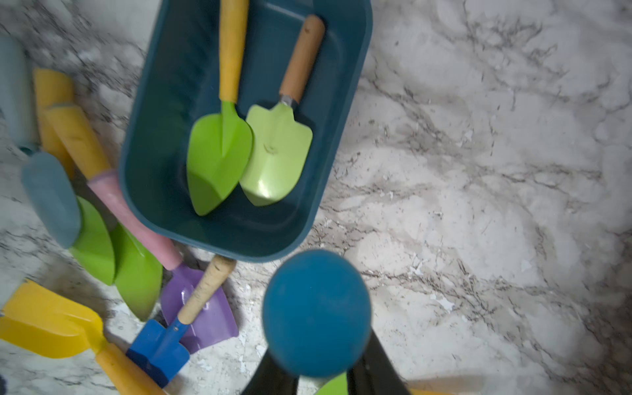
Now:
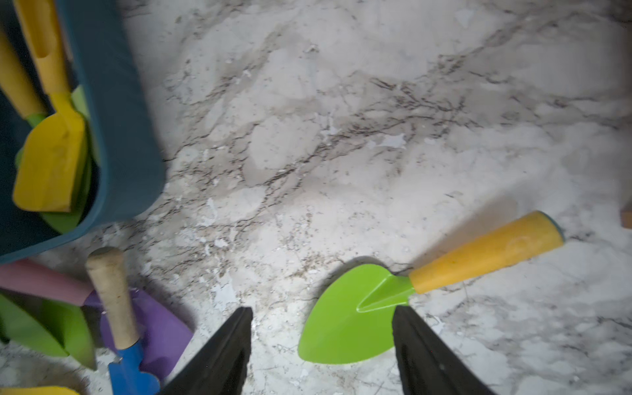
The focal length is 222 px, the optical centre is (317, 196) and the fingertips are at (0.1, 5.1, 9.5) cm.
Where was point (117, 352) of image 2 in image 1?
[174, 320]
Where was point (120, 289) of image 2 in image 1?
[218, 286]
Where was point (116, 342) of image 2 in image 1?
[179, 314]
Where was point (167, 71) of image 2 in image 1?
[340, 148]
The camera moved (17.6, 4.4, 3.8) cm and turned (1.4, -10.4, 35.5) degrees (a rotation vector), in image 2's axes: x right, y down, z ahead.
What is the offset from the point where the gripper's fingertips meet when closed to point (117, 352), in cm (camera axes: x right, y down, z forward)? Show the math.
In image 1: (174, 320)
Lens distortion: small
With the camera's turn undone = (174, 320) rotated by (-1.4, 10.4, -35.5) degrees = (313, 365)
Parallax in x = 313 - 117 = 196 px
Pixels from centre = 313 - 317 = -4 px
Depth = (focal length · move right - pixels from centre · move ahead) / parallax = (222 · 17.6 - (-4) · 3.8) / 196 = (3907.2 - (-15.2)) / 196 = 3922.4 / 196 = 20.0 cm
Right of the camera ≈ -18.1 cm
Down from the camera ≈ 13.2 cm
From the fingertips = (right, down, depth) - fingertips = (-18.1, 13.2, 20.0) - (0.1, 5.1, 9.5) = (-18.2, 8.1, 10.5) cm
Would closing now pinch that exact spot? no
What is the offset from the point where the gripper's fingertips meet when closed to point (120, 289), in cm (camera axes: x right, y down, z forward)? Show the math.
In image 1: (218, 286)
Lens distortion: small
With the camera's turn undone = (218, 286) rotated by (-1.4, 10.4, -35.5) degrees = (329, 317)
Parallax in x = 329 - 120 = 209 px
Pixels from centre = 329 - 317 = 12 px
Depth = (focal length · move right - pixels from centre · move ahead) / parallax = (222 · 17.6 - 12 · 3.8) / 209 = (3907.2 - 45.6) / 209 = 3861.6 / 209 = 18.5 cm
Right of the camera ≈ -16.5 cm
Down from the camera ≈ 7.3 cm
From the fingertips = (right, down, depth) - fingertips = (-16.5, 7.3, 18.5) - (0.1, 5.1, 9.5) = (-16.6, 2.2, 9.0) cm
Would closing now pinch that exact spot? no
